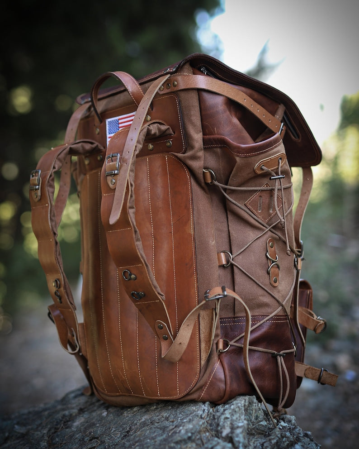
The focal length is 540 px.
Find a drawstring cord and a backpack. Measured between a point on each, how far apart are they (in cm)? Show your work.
Drawstring cord: pixel (289, 248), depth: about 80.9 cm
Backpack: pixel (184, 238), depth: about 75.5 cm
Difference across the image: about 15.9 cm
Depth difference = 80.9 - 75.5 = 5.4 cm
Distance = sqrt(difference across the image^2 + depth difference^2) = sqrt(15.9^2 + 5.4^2) = 16.8 cm
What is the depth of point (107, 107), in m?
0.838
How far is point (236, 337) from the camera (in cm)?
76.5
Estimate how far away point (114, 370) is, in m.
0.790
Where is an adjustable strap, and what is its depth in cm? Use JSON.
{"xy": [51, 241], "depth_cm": 79.5}
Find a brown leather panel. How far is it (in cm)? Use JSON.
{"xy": [119, 306], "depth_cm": 78.7}
